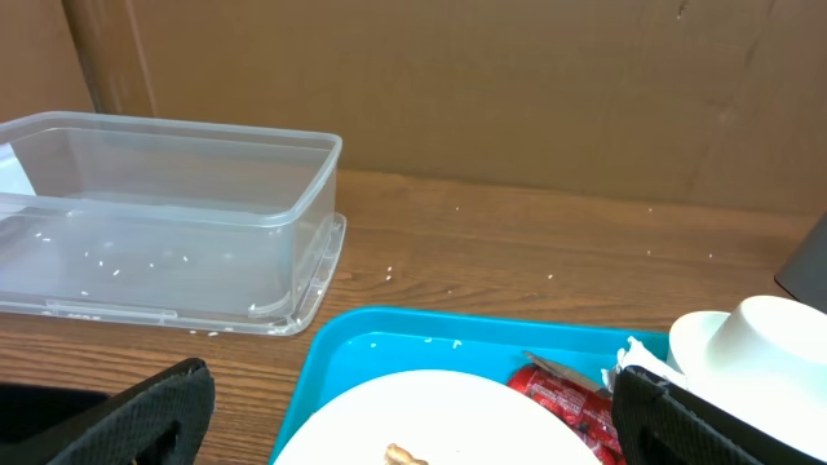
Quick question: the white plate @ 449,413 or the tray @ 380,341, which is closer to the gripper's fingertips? The white plate
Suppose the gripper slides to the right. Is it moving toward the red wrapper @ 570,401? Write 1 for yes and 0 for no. 1
